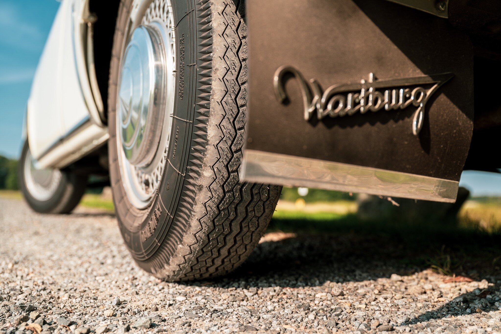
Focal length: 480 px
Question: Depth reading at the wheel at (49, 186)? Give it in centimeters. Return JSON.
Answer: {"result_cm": 322}

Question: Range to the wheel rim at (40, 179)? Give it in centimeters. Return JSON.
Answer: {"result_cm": 331}

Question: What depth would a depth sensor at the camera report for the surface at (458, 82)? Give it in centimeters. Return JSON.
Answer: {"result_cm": 126}

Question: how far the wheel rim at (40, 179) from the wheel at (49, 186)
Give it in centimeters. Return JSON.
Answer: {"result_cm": 15}

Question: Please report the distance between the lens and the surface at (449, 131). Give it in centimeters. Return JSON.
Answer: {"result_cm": 126}

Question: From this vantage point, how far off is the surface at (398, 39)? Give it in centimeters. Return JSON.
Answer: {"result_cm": 121}

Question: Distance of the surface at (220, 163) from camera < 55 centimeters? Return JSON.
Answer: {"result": false}

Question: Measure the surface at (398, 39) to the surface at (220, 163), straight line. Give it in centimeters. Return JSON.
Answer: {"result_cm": 58}

